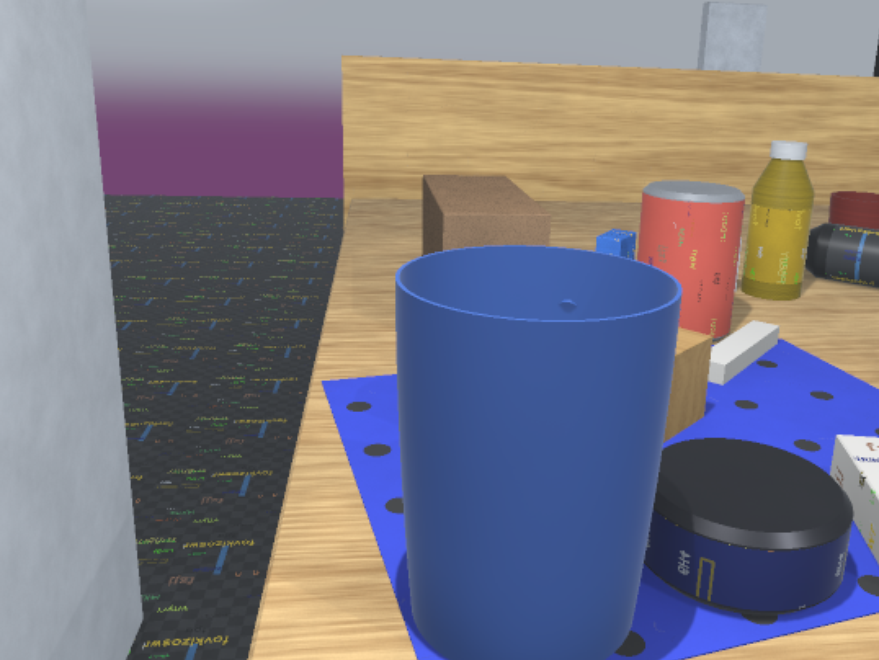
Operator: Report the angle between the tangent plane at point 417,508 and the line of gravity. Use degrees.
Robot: 4 deg
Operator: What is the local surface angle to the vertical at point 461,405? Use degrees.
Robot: 1 deg
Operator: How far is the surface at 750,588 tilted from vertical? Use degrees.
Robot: 0 deg
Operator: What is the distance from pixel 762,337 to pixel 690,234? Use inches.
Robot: 3.5 in
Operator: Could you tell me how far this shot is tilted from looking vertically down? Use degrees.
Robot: 71 deg
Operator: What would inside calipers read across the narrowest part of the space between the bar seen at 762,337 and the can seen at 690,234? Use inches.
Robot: 0.5 in
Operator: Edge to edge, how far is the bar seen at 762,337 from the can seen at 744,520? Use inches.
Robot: 5.9 in
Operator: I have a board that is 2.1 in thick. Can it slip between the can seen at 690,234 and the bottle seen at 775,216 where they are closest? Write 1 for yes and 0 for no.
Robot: 1
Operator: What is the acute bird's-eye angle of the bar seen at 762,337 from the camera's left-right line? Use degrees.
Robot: 49 deg
